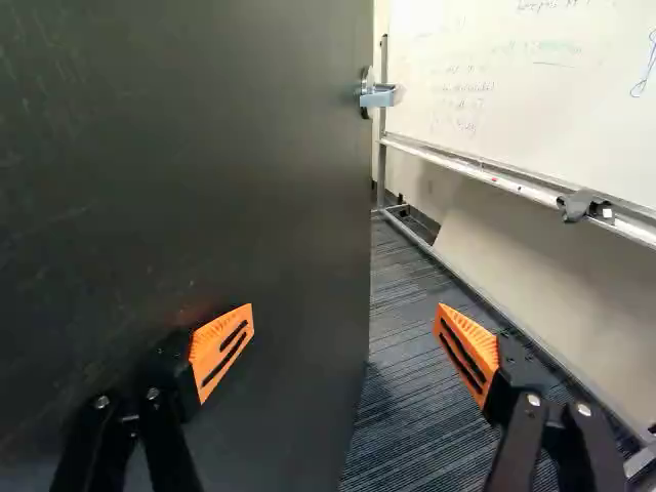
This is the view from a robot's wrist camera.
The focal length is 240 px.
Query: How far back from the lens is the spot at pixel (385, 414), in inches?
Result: 35.5 in from the camera.
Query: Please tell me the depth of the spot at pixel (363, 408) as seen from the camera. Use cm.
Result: It's about 92.3 cm away.
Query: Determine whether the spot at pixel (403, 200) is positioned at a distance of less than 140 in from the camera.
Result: Yes
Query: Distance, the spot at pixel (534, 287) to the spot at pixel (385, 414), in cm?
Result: Straight line: 83.6 cm.
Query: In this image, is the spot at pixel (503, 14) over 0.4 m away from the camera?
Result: Yes
